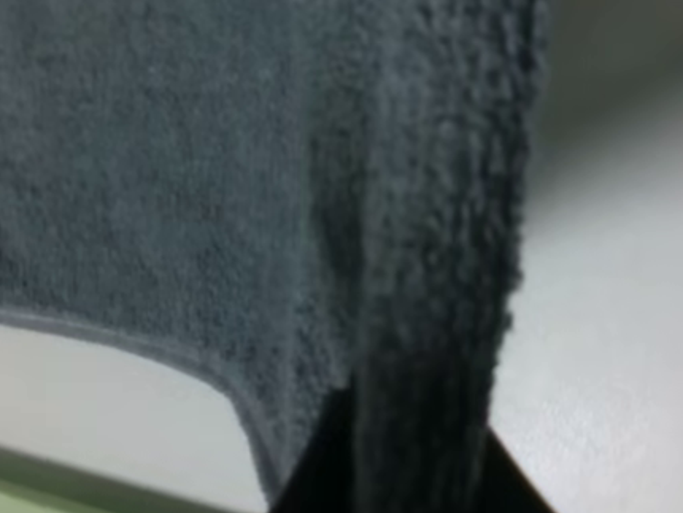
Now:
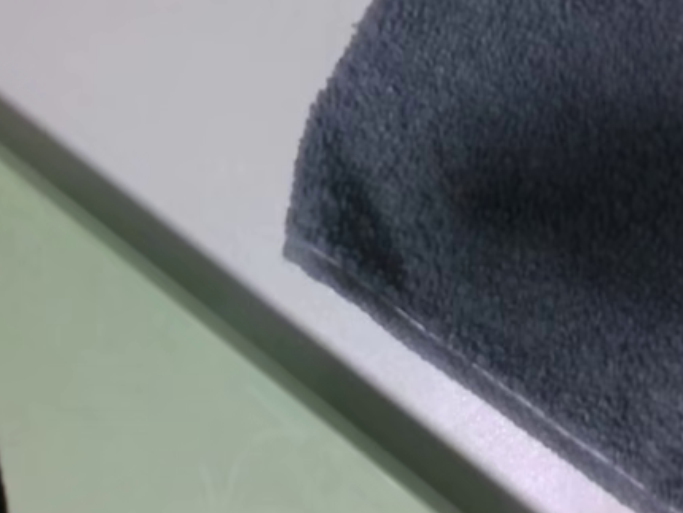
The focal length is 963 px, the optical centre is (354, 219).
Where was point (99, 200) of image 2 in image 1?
out of view
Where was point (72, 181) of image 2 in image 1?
out of view
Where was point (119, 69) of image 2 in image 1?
out of view
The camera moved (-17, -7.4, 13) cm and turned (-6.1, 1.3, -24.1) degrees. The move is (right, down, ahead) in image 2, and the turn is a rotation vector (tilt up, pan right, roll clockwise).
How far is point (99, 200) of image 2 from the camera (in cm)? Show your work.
Match in image 1: out of view, so can't triangulate
Depth ≈ 25.5 cm
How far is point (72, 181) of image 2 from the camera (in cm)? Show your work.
Match in image 1: out of view, so can't triangulate
Depth ≈ 25.8 cm
